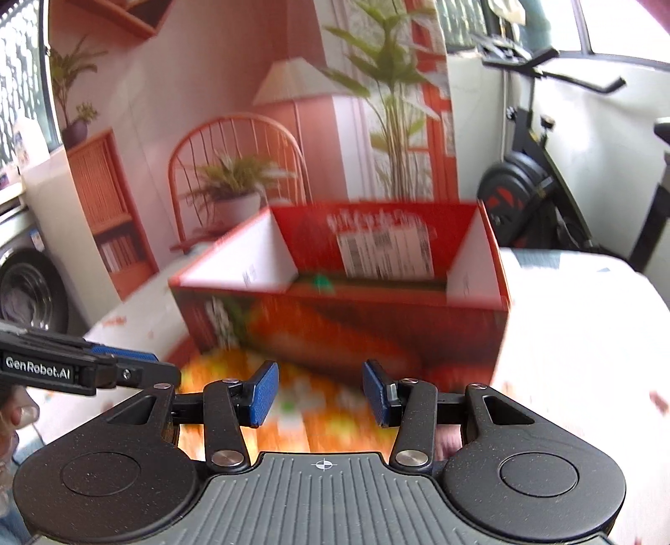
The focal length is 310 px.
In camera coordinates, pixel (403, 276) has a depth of 43.5 centimeters.
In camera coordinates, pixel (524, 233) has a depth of 95.6 centimeters.
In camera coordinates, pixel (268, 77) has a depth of 71.2 centimeters.
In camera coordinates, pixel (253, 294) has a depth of 25.0 centimeters.
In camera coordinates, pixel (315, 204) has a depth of 43.4 centimeters.
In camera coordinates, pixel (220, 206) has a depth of 88.8 centimeters.
